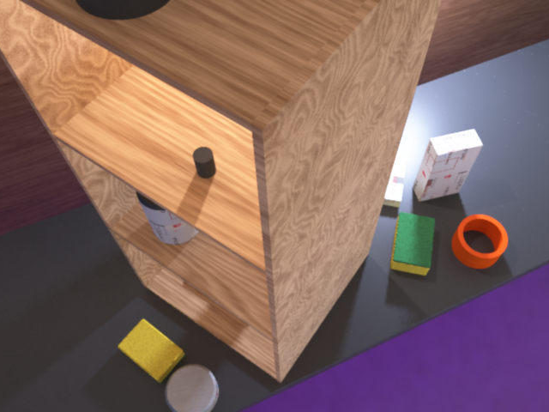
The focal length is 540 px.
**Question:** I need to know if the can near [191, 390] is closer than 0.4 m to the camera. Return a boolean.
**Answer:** False

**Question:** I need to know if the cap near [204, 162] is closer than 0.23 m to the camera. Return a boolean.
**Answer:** False

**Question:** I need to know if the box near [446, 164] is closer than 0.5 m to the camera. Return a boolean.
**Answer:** False

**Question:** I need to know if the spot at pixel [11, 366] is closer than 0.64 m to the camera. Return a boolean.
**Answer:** False

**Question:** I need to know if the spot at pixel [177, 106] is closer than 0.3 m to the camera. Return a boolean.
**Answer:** False

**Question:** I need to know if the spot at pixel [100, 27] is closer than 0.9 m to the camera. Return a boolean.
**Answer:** True

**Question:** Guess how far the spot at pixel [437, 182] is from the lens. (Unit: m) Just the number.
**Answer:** 1.054

